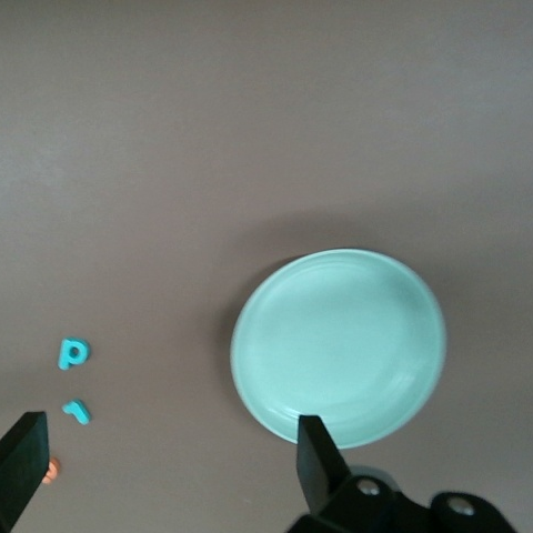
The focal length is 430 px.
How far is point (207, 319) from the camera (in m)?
0.418
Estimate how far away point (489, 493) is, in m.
0.458
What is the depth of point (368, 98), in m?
0.381
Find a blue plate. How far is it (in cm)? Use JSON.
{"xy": [339, 339], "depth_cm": 42.0}
